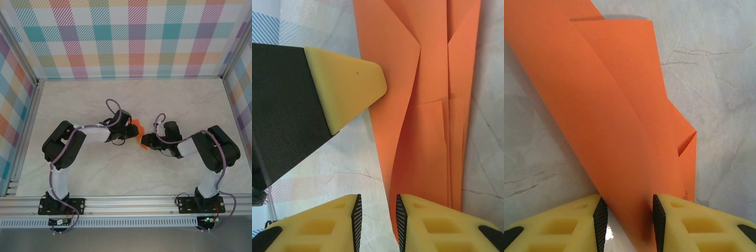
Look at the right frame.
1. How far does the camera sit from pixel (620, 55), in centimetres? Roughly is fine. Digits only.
9
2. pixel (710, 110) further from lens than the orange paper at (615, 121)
Yes
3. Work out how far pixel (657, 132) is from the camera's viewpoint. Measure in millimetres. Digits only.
100
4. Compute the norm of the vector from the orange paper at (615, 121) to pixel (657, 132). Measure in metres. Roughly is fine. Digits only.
0.03
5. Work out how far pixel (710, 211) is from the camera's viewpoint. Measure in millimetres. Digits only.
71
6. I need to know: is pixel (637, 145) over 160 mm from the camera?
No
